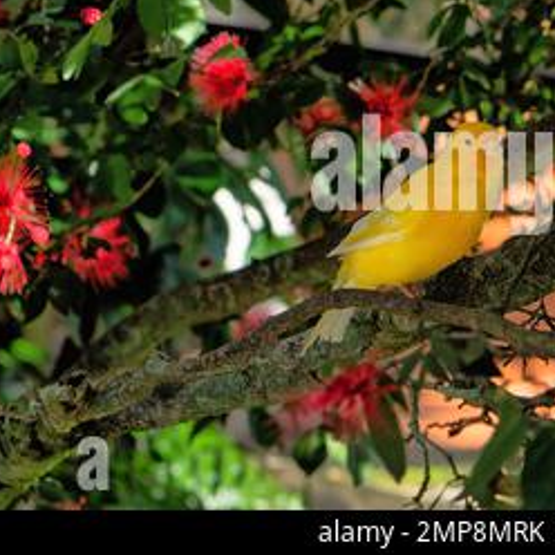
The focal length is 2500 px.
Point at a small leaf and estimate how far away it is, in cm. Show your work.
Pixel: (497, 450)
Edge pixels: (475, 497), (518, 403)
Apparent size = √((518 − 475)² + (497 − 403)²) = 103 px
True size ≈ 4.4 cm
Distance from the camera = focal length × true size / apparent size = 2500 × 4.4 / 103 = 106.8 cm
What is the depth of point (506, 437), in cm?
107.6
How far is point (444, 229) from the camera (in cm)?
141.9
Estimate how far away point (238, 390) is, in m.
1.547
